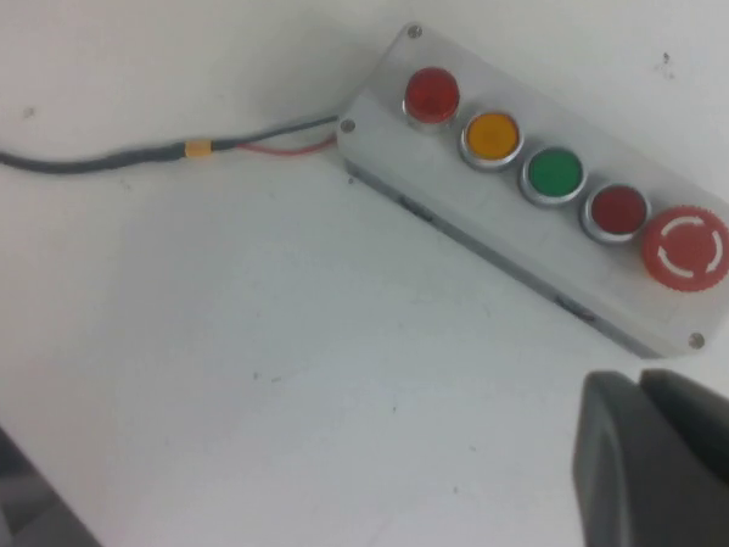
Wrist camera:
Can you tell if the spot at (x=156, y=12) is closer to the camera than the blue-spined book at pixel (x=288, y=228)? no blue-spined book in this image
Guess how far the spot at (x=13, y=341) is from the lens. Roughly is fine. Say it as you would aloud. forty-three centimetres
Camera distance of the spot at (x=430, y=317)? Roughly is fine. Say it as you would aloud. forty-two centimetres
